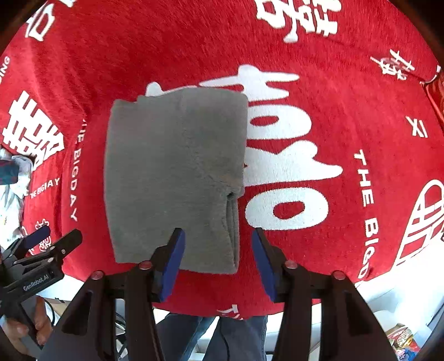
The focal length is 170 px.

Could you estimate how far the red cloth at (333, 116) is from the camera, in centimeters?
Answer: 22.8 cm
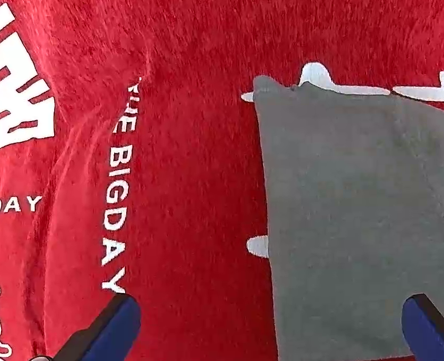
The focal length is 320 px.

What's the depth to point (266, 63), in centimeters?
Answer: 39.4 cm
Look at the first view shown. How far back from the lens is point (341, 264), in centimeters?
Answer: 19.8 cm
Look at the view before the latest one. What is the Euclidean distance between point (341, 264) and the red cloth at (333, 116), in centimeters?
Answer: 24.8 cm
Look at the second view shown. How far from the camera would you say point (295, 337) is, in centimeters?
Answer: 25.5 cm
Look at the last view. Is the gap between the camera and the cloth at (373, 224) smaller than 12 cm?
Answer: no
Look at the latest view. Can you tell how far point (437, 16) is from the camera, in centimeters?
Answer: 29.4 cm
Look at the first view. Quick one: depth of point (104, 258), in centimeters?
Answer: 27.9 cm
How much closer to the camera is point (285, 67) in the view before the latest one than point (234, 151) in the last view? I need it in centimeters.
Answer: 12.1 cm
